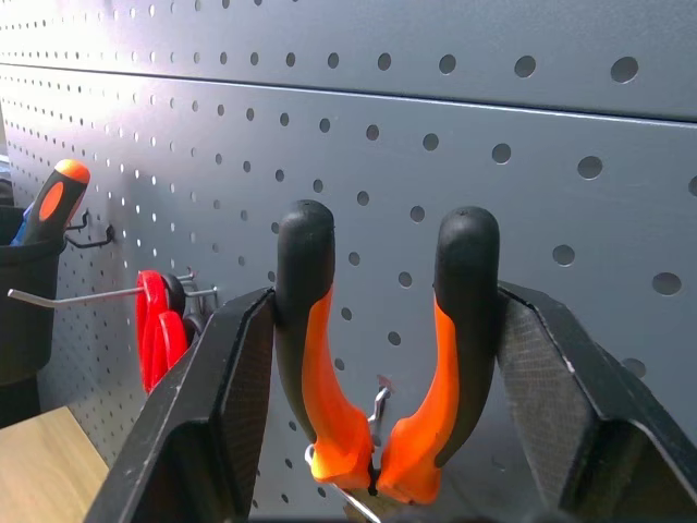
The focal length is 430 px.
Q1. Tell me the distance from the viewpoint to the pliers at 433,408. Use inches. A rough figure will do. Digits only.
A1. 4

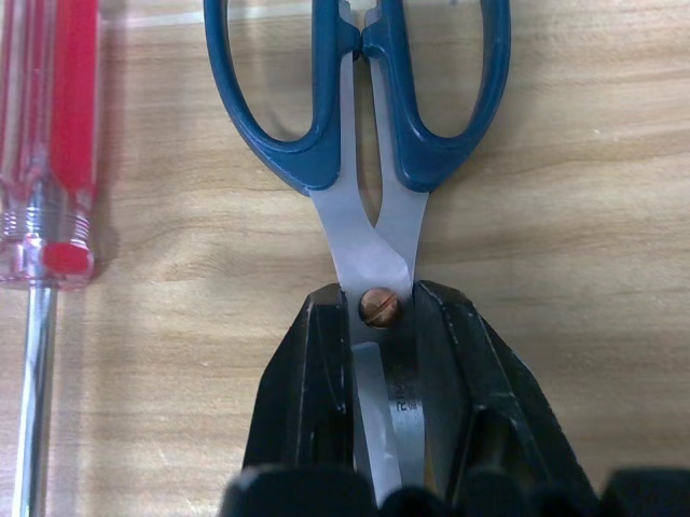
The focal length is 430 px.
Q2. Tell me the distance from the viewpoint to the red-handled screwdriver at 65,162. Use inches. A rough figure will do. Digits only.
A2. 5

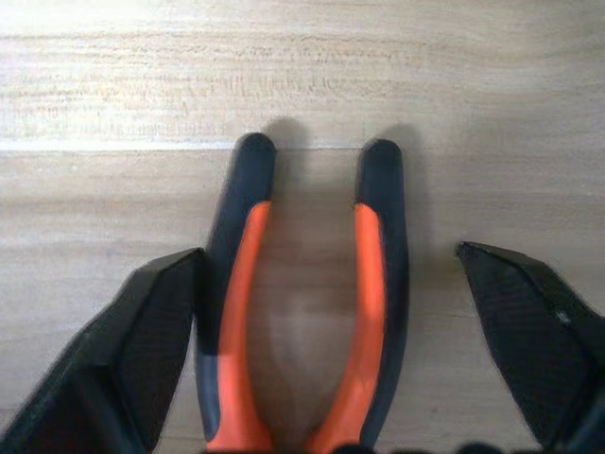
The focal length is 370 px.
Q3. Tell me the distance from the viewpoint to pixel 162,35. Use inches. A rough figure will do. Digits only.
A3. 4

